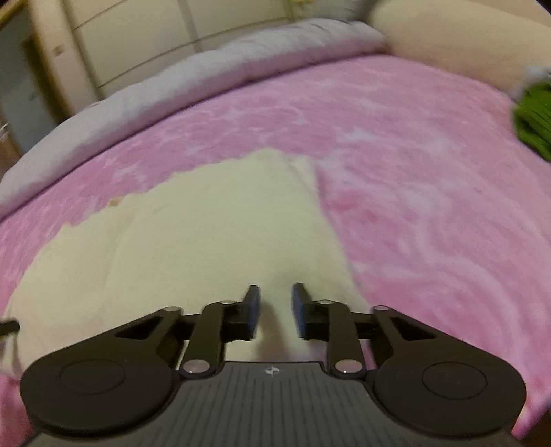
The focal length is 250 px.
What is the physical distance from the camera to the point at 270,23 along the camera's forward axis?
1557mm

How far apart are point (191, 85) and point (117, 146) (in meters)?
0.31

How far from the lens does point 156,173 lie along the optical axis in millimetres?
455

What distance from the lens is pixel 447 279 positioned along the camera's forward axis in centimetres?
16.7

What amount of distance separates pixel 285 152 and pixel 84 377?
1.220 ft

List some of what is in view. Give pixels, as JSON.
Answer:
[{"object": "green knitted garment", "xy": [536, 113]}]

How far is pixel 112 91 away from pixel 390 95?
2066mm

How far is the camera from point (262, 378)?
0.06m

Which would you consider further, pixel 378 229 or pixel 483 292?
pixel 378 229

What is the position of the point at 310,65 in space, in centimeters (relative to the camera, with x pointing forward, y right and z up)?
(76.5, 13.5, 60.3)

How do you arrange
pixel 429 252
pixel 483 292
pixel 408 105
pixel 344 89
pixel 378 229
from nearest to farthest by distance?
pixel 483 292
pixel 429 252
pixel 378 229
pixel 408 105
pixel 344 89

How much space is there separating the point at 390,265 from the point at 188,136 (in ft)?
1.70

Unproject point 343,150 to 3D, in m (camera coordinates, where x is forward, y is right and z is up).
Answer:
(0.338, 0.099, 0.117)

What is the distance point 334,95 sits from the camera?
511 mm

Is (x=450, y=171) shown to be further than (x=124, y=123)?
No

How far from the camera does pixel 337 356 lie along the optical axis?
0.06 meters

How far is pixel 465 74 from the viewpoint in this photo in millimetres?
475

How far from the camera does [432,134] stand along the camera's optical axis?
1.046 feet
